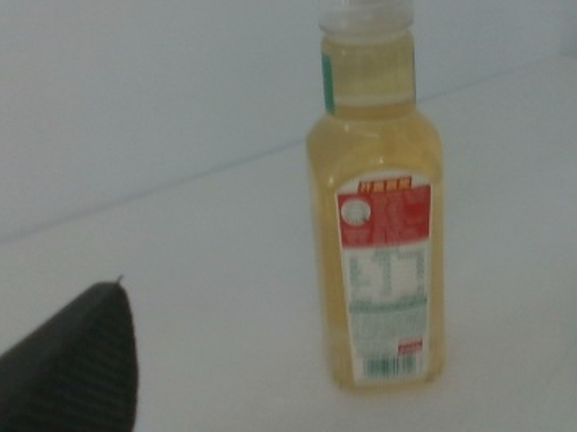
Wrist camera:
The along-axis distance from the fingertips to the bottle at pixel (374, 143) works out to 7.4 inches.
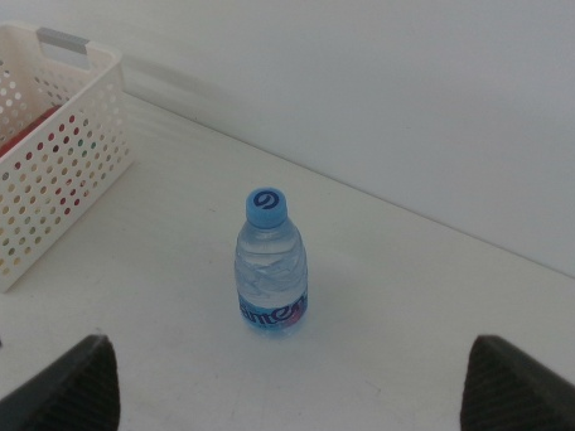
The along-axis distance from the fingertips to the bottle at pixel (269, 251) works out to 12.6 inches.
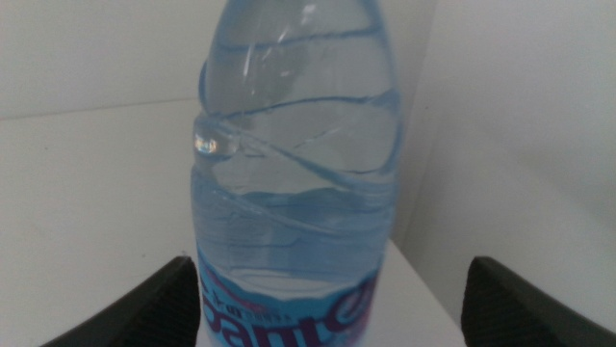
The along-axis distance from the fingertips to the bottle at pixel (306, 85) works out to 11.1 inches.
